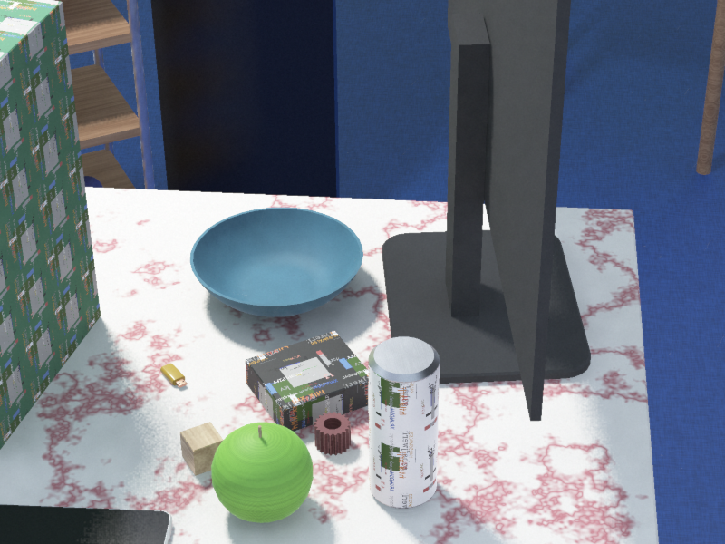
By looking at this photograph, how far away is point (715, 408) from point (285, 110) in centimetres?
86.1

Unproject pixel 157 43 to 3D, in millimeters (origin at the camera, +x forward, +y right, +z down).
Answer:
(2765, -339, -376)

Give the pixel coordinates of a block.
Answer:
[199, 447]

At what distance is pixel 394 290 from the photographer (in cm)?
152.0

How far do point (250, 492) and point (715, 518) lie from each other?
134.4 cm

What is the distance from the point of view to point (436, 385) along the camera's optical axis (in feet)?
4.084

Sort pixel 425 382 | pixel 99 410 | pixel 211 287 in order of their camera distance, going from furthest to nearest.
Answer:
pixel 211 287
pixel 99 410
pixel 425 382

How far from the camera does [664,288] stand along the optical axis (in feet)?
9.511

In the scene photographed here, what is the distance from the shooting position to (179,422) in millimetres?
1387

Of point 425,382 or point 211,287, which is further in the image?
point 211,287

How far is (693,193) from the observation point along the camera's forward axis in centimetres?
314.6

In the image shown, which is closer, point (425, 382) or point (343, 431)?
point (425, 382)

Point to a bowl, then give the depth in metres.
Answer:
(276, 260), 1.570 metres

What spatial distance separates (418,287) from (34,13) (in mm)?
432

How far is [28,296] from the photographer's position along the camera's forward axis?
136.1 centimetres

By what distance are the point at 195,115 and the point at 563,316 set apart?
4.793ft

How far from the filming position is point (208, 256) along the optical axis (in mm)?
1540

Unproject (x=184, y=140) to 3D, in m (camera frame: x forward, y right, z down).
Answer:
(2.869, -0.305, -0.224)

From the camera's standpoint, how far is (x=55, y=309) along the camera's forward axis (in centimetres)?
141.5
